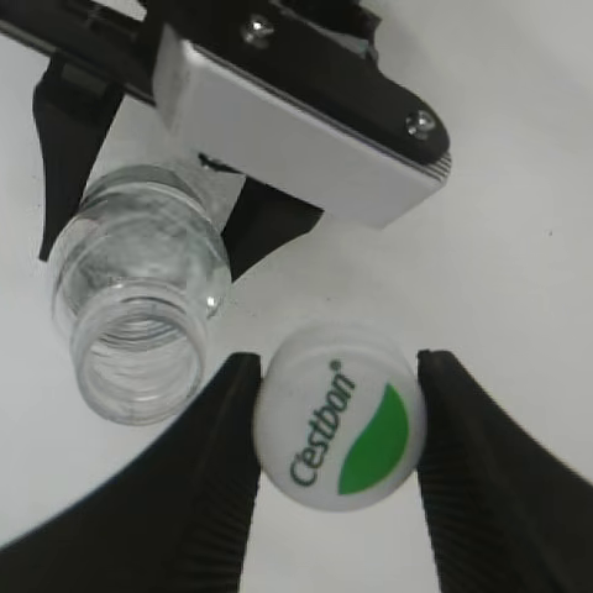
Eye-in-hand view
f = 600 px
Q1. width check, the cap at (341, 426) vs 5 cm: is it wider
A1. No.

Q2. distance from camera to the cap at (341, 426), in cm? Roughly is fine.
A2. 10 cm.

